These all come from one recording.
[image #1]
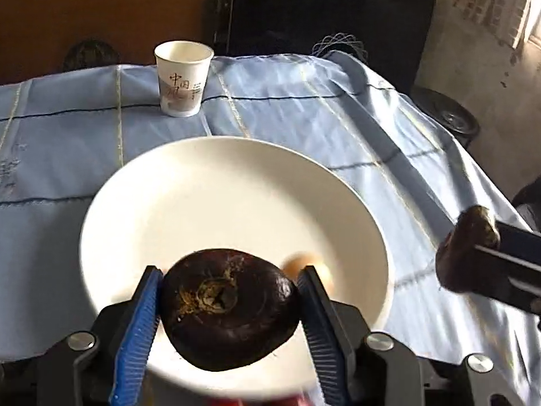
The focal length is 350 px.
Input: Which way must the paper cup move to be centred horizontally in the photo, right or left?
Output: Right
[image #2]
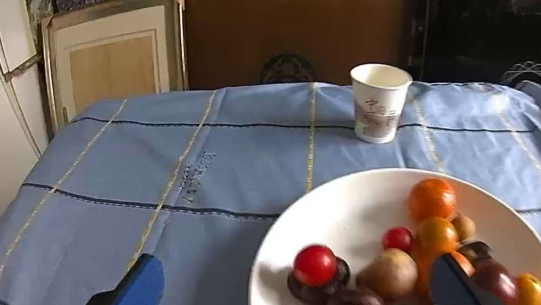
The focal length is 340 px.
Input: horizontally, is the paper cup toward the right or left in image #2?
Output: Right
